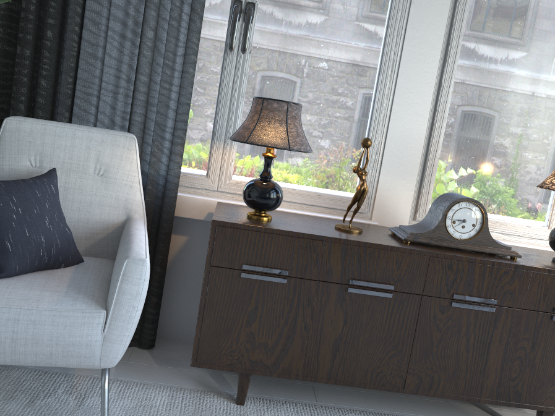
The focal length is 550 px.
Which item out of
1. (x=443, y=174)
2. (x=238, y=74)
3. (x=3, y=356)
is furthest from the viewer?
(x=443, y=174)

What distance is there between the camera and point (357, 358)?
179 cm

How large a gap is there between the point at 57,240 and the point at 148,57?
2.36 ft

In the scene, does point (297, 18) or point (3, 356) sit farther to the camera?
point (297, 18)

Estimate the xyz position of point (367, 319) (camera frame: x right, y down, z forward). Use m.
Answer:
(0.29, 0.36, 1.77)

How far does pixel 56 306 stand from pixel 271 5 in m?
1.35

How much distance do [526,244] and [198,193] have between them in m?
1.35

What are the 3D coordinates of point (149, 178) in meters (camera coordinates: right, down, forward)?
(-0.47, -0.11, 2.01)

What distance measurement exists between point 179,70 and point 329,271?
0.91 meters

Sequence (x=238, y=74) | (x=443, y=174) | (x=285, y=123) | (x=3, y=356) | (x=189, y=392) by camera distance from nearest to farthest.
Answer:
(x=3, y=356) → (x=285, y=123) → (x=189, y=392) → (x=238, y=74) → (x=443, y=174)

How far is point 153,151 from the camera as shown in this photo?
1.99 meters

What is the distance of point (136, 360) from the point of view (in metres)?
2.03

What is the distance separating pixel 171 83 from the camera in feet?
6.52

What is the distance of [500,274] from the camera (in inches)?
69.9

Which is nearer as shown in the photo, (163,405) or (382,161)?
(163,405)

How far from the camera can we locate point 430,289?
1.77m

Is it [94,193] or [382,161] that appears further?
[382,161]

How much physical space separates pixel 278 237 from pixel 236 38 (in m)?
0.84

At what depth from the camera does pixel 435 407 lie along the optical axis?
205 cm

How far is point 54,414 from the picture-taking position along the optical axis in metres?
1.60

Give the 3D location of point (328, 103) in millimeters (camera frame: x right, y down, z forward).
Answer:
(201, -415, 2166)

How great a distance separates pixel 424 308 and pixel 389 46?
101 cm

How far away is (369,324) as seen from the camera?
1777mm
